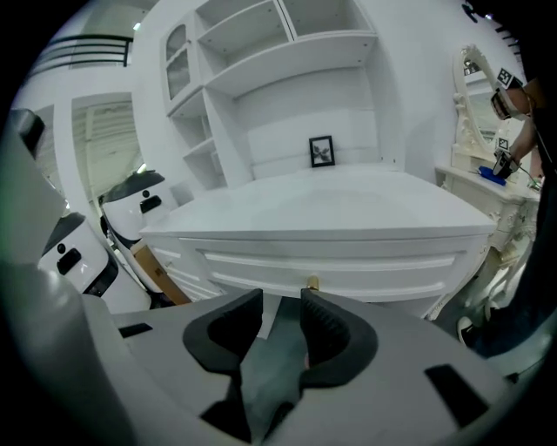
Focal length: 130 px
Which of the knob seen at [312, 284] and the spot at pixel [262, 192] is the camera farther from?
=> the spot at pixel [262, 192]
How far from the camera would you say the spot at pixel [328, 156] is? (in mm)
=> 600 millimeters
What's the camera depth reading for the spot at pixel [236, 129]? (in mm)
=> 616 millimeters
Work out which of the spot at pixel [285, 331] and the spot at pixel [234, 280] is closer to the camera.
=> the spot at pixel [234, 280]
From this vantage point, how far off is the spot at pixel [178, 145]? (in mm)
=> 568 millimeters
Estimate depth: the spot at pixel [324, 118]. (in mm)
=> 543 millimeters
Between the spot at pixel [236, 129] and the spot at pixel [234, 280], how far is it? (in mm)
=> 749 millimeters
